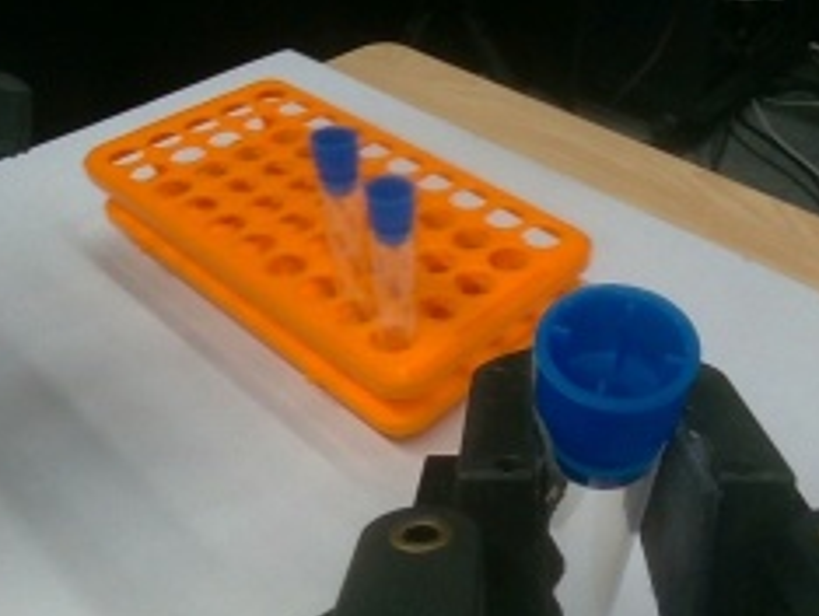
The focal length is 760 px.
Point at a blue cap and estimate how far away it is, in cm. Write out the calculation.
Location: (617, 337)
Endpoints: (617, 285), (617, 484)
Size in pixels = 484 - 285 = 199 px
True size ≈ 2.3 cm
Distance = focal length * true size / size in pixels = 760 * 2.3 / 199 = 8.8 cm
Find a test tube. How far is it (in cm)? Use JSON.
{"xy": [390, 190], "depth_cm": 24.2}
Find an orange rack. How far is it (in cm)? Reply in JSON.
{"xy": [204, 176], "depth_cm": 38.1}
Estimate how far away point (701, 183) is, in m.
0.50
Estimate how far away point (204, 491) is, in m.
0.30
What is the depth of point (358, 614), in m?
0.06
